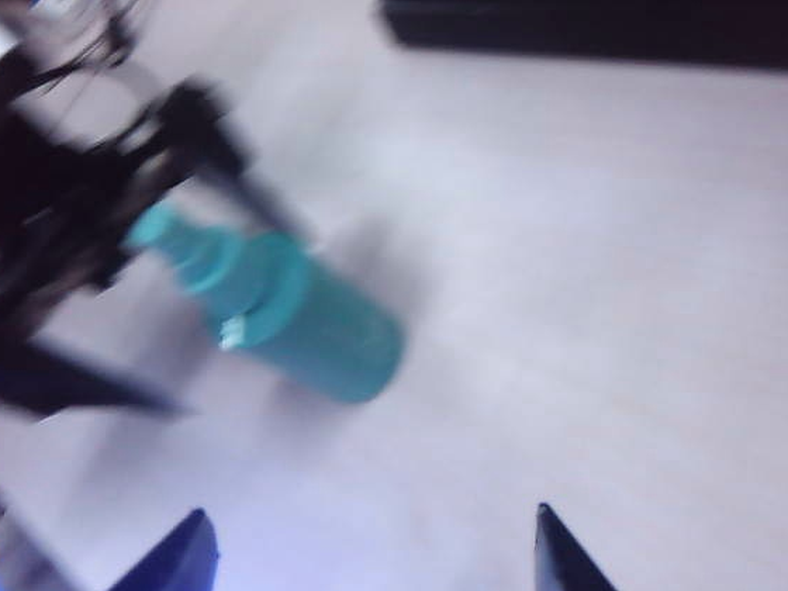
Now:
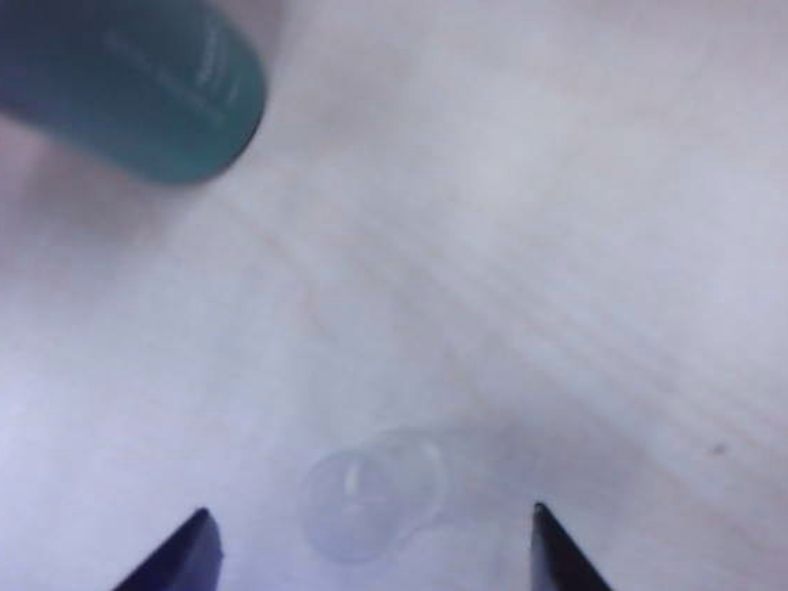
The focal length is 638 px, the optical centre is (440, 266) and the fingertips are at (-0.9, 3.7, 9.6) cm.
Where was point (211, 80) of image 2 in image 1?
[372, 343]
